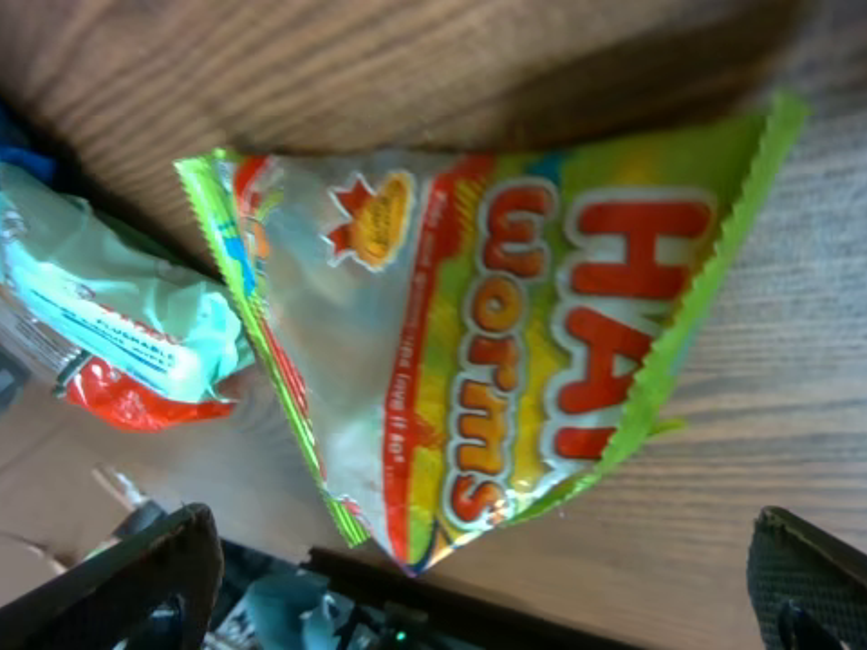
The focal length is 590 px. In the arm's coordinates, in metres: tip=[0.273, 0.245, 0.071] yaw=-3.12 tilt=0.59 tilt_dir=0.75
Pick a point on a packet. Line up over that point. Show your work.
Packet: at (472, 289)
Spot straight below the gripper: (530, 440)
Gap right in the picture: about -0.022 m
Gap up in the picture: about 0.012 m
Picture right, in the arm's axes = (cos(yaw), sin(yaw)) = (cos(-3.12), sin(-3.12)) = (-1.000, -0.022)
Picture up, in the arm's axes = (-sin(yaw), cos(yaw)) = (0.022, -1.000)
Move = gap right * picture right + gap up * picture up = -0.022 * (-1.000, -0.022) + 0.012 * (0.022, -1.000) = (0.022, -0.012) m
New position = tip + move = (0.273, 0.245) + (0.022, -0.012) = (0.295, 0.233) m
Distance to move = sqrt(0.022^2 + (-0.012)^2) = 0.025 m
Lined up already (within 0.02 m)? 0.025 >= 0.02, so no
